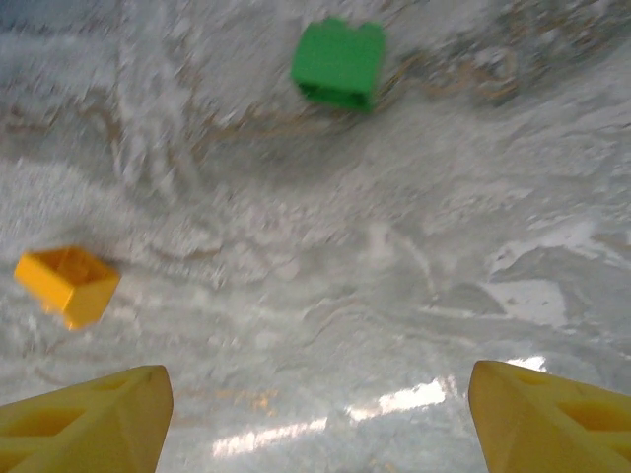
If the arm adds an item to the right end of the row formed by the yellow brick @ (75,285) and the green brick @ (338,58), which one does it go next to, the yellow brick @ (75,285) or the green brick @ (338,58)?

the green brick

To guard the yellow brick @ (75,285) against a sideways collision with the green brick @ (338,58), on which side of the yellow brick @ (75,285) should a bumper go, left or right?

right

